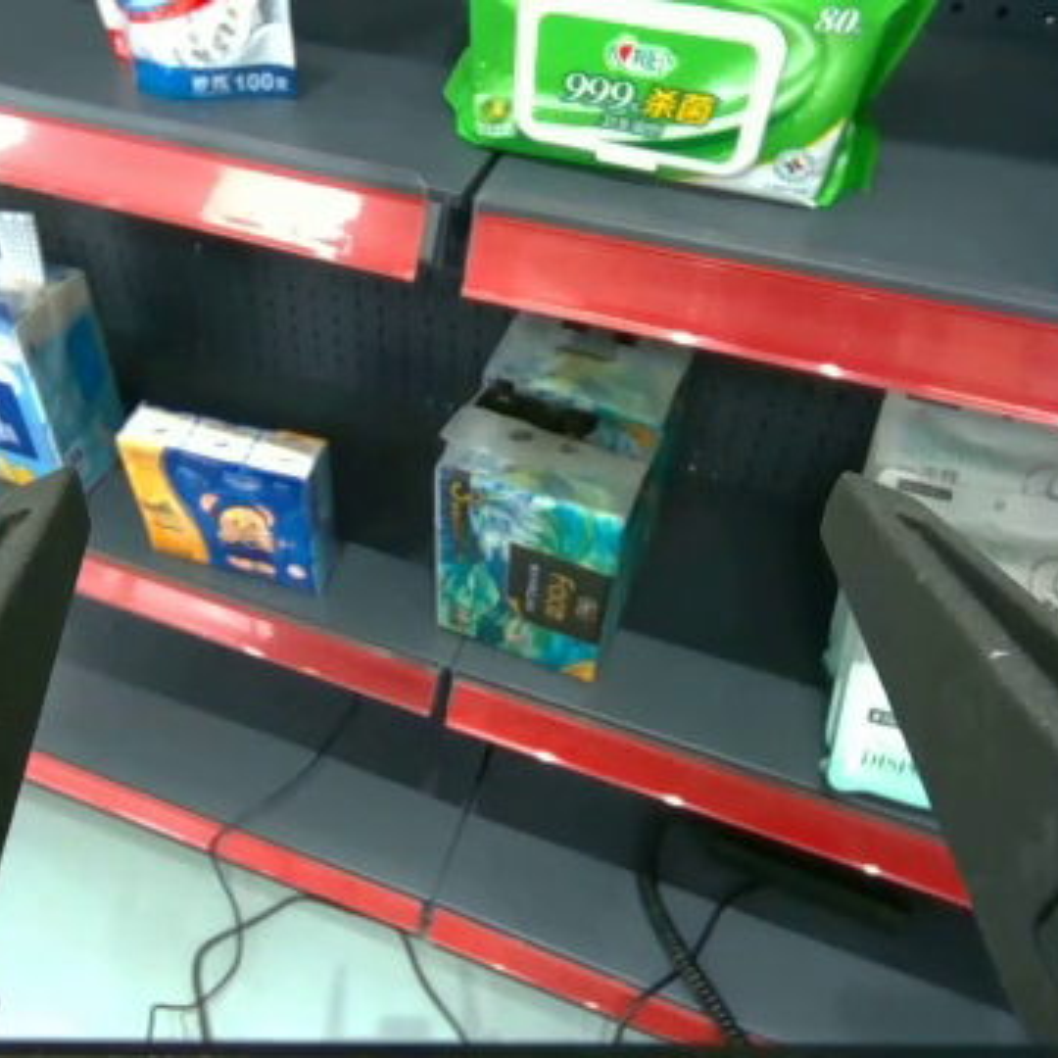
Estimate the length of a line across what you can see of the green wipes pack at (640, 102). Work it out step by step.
True size ~ 19.2 cm
Endpoints: (451, 102), (868, 102)
Apparent size = 868 - 451 = 417 px
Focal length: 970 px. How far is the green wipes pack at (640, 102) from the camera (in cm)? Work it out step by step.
Distance from the camera = focal length * true size / apparent size = 970 * 19.2 / 417 = 44.7 cm
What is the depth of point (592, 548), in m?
0.62
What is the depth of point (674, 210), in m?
0.45
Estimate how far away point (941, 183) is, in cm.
45.9
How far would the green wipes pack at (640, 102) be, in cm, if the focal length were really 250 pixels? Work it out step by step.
Distance from the camera = focal length * true size / apparent size = 250 * 19.2 / 417 = 11.5 cm
